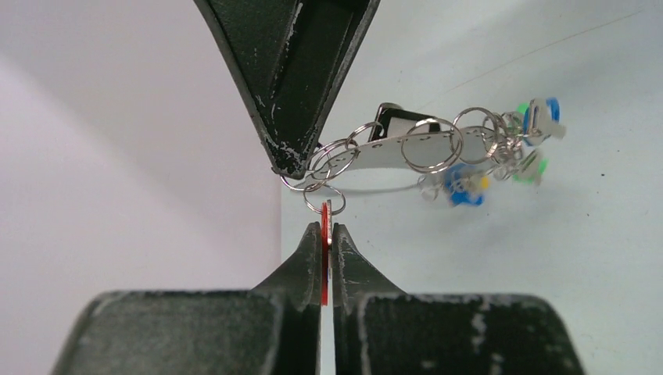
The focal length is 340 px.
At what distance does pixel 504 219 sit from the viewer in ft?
1.135

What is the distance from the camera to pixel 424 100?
44.0cm

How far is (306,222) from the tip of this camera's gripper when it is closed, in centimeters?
50.9

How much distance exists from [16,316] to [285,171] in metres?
0.581

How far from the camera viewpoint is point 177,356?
0.101ft

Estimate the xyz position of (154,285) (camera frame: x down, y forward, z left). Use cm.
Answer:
(17.1, 58.6, 31.5)

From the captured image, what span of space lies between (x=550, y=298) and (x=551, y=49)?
0.235 metres

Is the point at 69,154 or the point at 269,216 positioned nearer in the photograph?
the point at 69,154

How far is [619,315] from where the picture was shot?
267 mm

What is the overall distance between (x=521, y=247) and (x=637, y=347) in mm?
109

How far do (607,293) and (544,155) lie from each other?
12.9 centimetres

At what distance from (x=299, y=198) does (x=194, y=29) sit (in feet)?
1.323

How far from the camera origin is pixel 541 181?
318 millimetres

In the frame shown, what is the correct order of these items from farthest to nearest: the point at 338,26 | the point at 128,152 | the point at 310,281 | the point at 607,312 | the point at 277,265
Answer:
the point at 277,265 → the point at 128,152 → the point at 607,312 → the point at 338,26 → the point at 310,281

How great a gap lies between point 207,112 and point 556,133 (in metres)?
0.596

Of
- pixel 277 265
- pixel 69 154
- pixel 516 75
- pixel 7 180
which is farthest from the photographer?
pixel 277 265

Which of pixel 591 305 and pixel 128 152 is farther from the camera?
pixel 128 152

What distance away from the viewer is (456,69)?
404 millimetres

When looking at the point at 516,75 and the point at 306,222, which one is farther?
the point at 306,222

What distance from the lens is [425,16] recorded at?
1.469 feet

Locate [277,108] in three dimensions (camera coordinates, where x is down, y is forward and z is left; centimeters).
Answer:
(-3.1, 13.2, 2.2)

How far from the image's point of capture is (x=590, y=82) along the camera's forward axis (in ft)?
0.964

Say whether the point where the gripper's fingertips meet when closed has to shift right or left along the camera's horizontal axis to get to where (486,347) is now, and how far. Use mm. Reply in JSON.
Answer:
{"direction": "right", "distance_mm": 16}

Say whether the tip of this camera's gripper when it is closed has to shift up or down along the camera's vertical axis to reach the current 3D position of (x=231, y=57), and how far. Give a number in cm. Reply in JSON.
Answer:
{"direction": "up", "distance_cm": 6.7}

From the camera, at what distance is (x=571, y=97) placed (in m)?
0.304

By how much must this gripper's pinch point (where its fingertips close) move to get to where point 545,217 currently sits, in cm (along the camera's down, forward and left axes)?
(0.9, 16.6, -20.1)

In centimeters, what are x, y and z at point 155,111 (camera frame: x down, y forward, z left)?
(-14.1, 61.6, 32.9)
